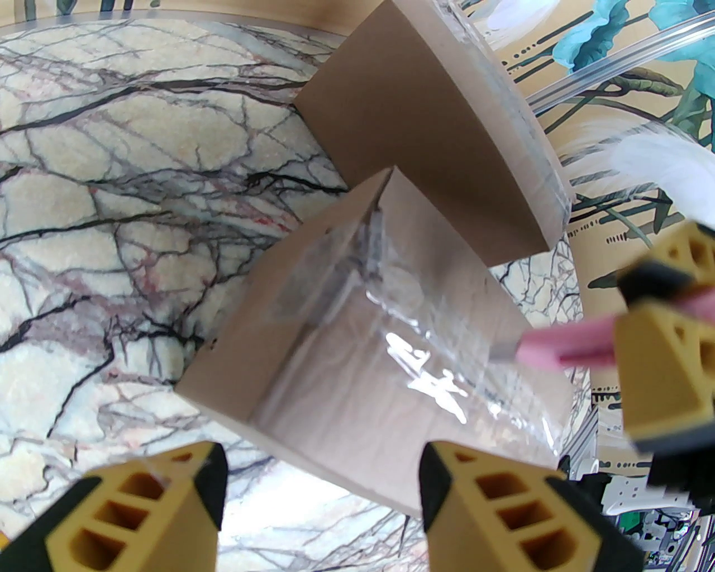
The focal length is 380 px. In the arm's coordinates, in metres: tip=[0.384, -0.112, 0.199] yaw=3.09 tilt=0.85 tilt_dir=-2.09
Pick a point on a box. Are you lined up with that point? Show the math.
Box: pixel (415, 94)
Going straight down, the gripper lands at: (271, 433)
Error right in the image ~ 0.122 m
Error up in the image ~ 0.218 m
Image right, in the arm's axes = (cos(yaw), sin(yaw)) = (cos(3.09), sin(3.09)) = (-0.999, 0.052)
Image up, in the arm's axes = (-sin(yaw), cos(yaw)) = (-0.052, -0.999)
Move = error right * image right + error up * image up = 0.122 * (-0.999, 0.052) + 0.218 * (-0.052, -0.999) = (-0.133, -0.211) m
Goal = tip + move = (0.384, -0.112) + (-0.133, -0.211) = (0.251, -0.323) m
Length of the move = sqrt((-0.133)**2 + (-0.211)**2) = 0.249 m
Lined up (within 0.02 m)? 0.249 >= 0.02, so no
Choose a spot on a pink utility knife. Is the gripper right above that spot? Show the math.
Pink utility knife: pixel (574, 344)
Going straight down, the gripper lands at: (271, 433)
Error right in the image ~ 0.070 m
Error up in the image ~ 0.022 m
Image right, in the arm's axes = (cos(yaw), sin(yaw)) = (cos(3.09), sin(3.09)) = (-0.999, 0.052)
Image up, in the arm's axes = (-sin(yaw), cos(yaw)) = (-0.052, -0.999)
Move = error right * image right + error up * image up = 0.070 * (-0.999, 0.052) + 0.022 * (-0.052, -0.999) = (-0.071, -0.018) m
Goal = tip + move = (0.384, -0.112) + (-0.071, -0.018) = (0.313, -0.130) m
Length of the move = sqrt((-0.071)**2 + (-0.018)**2) = 0.073 m
Lined up (within 0.02 m)? 0.073 >= 0.02, so no
